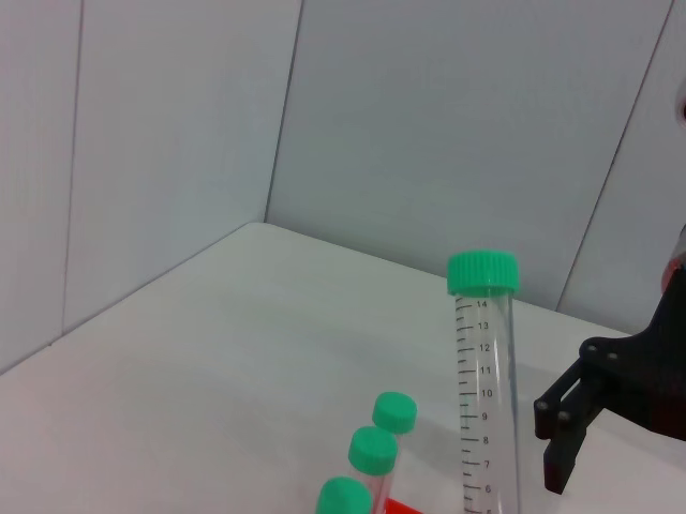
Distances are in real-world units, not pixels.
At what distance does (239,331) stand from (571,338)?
36.5 centimetres

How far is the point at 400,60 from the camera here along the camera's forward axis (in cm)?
73.5

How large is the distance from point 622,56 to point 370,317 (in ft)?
1.232

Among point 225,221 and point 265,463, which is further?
point 225,221

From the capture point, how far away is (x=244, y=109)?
680 millimetres

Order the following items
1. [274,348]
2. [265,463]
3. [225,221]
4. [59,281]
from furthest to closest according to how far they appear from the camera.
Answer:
[225,221]
[274,348]
[59,281]
[265,463]

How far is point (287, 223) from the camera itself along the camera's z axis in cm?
83.9

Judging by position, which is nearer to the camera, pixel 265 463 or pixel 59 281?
pixel 265 463

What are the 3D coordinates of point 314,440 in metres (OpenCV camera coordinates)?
(-0.015, 0.127, 0.457)

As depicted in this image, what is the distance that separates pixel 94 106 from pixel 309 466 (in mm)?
284

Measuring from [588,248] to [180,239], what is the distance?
0.457 m

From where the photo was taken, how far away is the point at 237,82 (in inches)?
25.33

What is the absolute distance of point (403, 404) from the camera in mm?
317

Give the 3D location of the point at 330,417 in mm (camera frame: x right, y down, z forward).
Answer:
(-4, 117, 486)

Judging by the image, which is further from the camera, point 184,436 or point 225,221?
point 225,221

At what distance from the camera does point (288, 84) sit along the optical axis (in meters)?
0.776

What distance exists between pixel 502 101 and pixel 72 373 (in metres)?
0.517

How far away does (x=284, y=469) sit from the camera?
42.5 centimetres

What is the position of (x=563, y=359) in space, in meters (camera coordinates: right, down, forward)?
(0.227, 0.099, 0.656)

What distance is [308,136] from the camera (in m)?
0.793

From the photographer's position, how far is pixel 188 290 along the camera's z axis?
61.5 centimetres

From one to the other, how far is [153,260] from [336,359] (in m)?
0.193

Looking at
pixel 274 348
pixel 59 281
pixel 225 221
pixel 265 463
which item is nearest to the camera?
pixel 265 463
